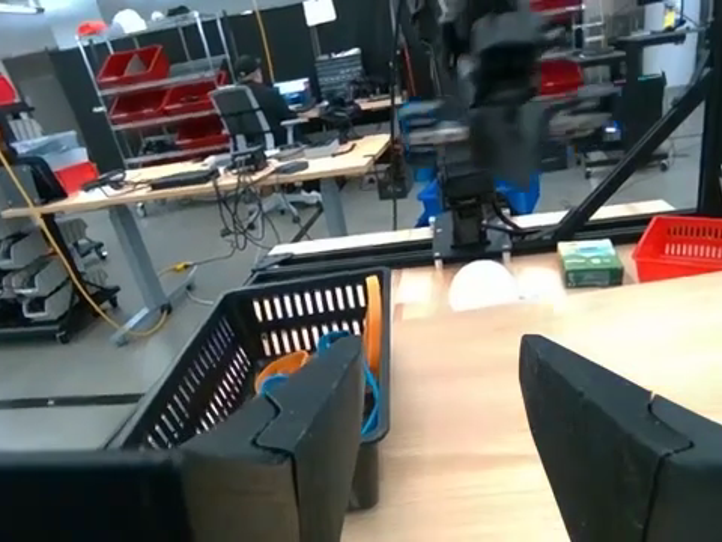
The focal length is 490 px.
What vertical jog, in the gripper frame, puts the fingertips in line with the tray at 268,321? 8.3 centimeters down
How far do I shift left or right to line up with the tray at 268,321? 9.8 centimeters left
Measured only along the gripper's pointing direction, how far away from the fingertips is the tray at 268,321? ~19.5 centimeters
